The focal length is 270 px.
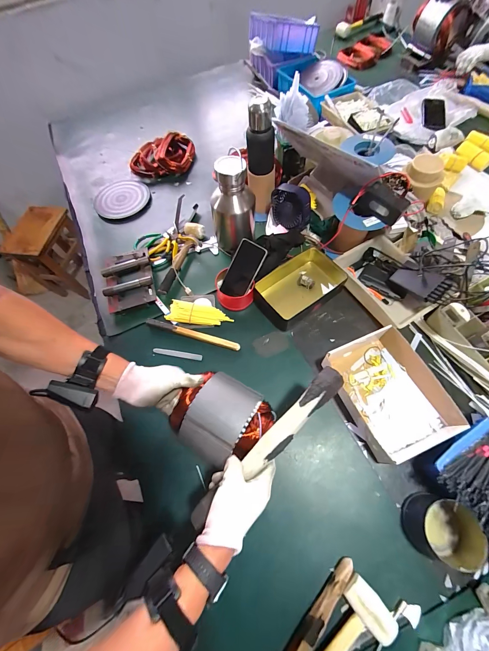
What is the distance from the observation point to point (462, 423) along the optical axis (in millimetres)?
532

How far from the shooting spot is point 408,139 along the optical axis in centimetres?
96.8

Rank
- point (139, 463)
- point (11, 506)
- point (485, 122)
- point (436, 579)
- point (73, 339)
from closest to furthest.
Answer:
point (11, 506)
point (73, 339)
point (436, 579)
point (139, 463)
point (485, 122)

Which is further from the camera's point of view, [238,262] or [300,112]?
[300,112]

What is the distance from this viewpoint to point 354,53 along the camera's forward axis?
126.8cm

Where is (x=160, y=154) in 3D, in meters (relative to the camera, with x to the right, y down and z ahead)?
(-0.317, -0.649, 1.007)

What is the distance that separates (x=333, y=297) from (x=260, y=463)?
0.488 meters

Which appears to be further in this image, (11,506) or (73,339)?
(73,339)

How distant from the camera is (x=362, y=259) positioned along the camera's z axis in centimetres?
75.9

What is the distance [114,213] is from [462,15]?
1611 millimetres

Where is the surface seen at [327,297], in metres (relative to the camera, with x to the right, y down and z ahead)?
(0.213, -0.072, 0.682)

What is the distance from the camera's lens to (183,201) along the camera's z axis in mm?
933

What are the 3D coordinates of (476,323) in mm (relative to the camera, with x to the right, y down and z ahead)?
(531, -5, 608)

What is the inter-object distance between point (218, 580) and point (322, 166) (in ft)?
3.193

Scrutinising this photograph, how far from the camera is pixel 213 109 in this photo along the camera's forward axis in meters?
1.192

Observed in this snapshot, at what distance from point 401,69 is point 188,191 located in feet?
3.896

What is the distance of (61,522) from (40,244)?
1466 mm

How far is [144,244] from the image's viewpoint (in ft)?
2.856

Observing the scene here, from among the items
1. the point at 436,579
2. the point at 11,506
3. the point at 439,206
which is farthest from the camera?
the point at 439,206

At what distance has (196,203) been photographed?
0.924 meters

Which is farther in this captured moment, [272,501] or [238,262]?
[238,262]

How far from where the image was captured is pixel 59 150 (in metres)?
1.164

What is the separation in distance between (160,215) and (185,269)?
272 mm
